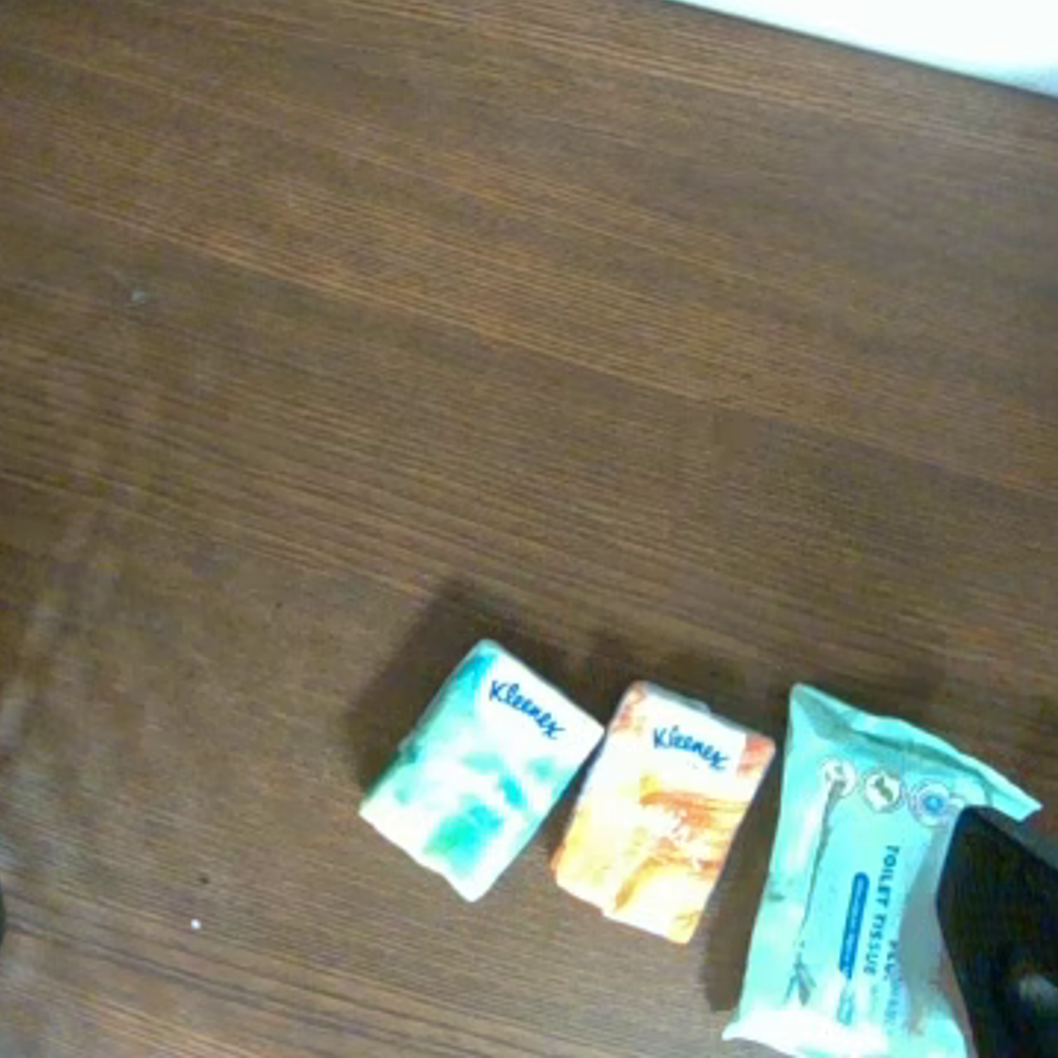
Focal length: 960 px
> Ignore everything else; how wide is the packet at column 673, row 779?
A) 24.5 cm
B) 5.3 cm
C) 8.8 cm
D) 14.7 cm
B
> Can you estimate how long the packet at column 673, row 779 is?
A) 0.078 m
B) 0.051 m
A
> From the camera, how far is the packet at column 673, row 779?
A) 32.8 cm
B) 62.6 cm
A
